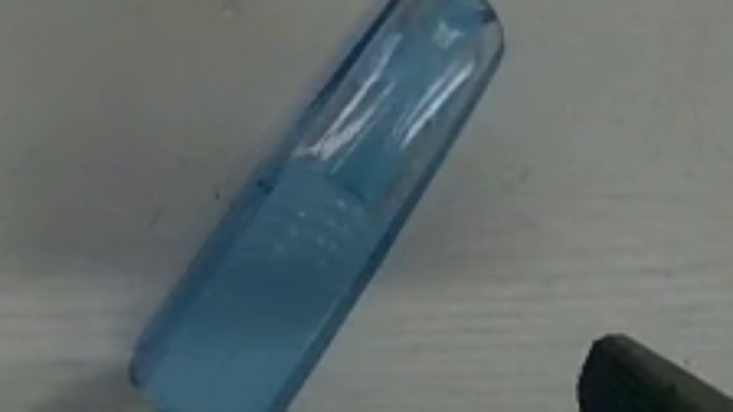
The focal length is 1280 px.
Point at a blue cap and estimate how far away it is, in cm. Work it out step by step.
Location: (250, 315)
Edge pixels: (262, 166), (388, 249)
Apparent size = sqrt((388 - 262)^2 + (249 - 166)^2) = 151 px
Actual size ≈ 2.4 cm
Distance from the camera = focal length * actual size / apparent size = 1280 * 2.4 / 151 = 20.3 cm
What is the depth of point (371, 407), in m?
0.222
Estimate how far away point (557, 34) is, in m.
0.205
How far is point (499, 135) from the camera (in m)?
0.210
